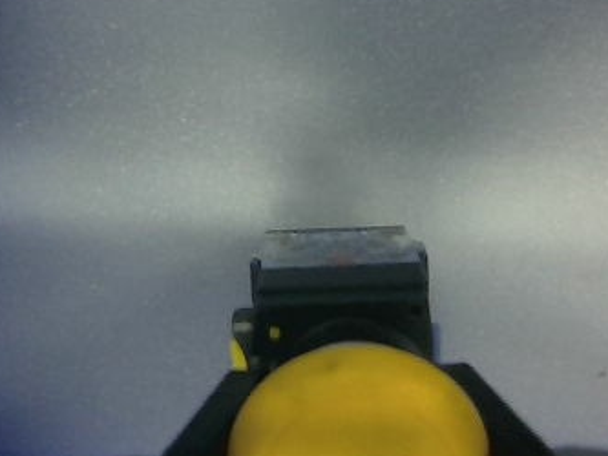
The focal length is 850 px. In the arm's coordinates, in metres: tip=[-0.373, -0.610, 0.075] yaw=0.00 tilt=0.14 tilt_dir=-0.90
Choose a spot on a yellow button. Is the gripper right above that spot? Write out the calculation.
Yellow button: at (358, 442)
Going straight down, the gripper lands at: (313, 297)
Offset right in the image: about -0.004 m
Offset up in the image: about 0.021 m (measured parallel to the ground, though from here the point appears below the landing spot)
Image right, in the arm's axes = (cos(yaw), sin(yaw)) = (cos(0.00), sin(0.00)) = (1.000, 0.000)
Image up, in the arm's axes = (-sin(yaw), cos(yaw)) = (0.000, 1.000)
Move = offset right * image right + offset up * image up = -0.004 * (1.000, 0.000) + 0.021 * (0.000, 1.000) = (-0.004, 0.021) m
Target = tip + move = (-0.373, -0.610) + (-0.004, 0.021) = (-0.377, -0.589) m
Distance to move = sqrt((-0.004)^2 + 0.021^2) = 0.021 m
Lined up (within 0.02 m)? 0.021 >= 0.02, so no
